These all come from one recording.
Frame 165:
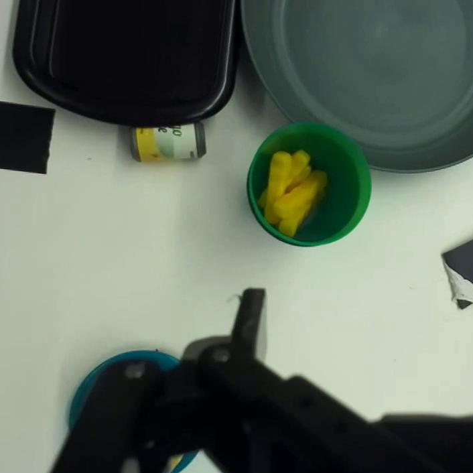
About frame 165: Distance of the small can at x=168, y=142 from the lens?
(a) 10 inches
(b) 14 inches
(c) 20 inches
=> b
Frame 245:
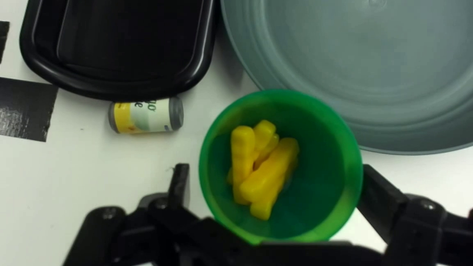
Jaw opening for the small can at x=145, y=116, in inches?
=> 1 inch
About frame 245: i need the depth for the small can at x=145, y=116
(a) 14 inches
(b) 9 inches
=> b
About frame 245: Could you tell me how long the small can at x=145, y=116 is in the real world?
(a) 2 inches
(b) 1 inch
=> a
